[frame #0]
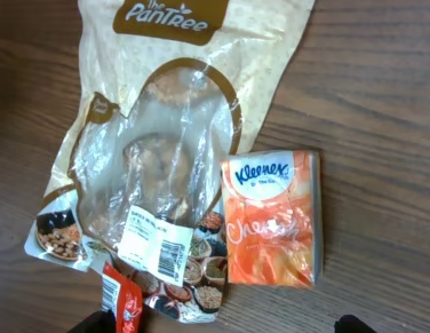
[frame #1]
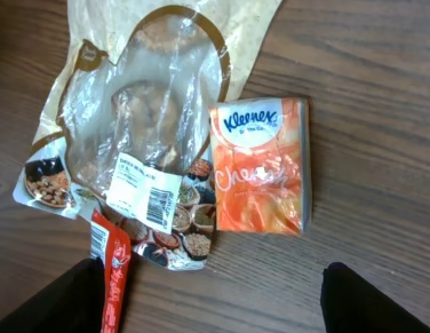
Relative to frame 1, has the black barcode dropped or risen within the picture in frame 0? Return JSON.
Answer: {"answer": "dropped"}
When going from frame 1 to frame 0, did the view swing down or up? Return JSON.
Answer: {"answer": "up"}
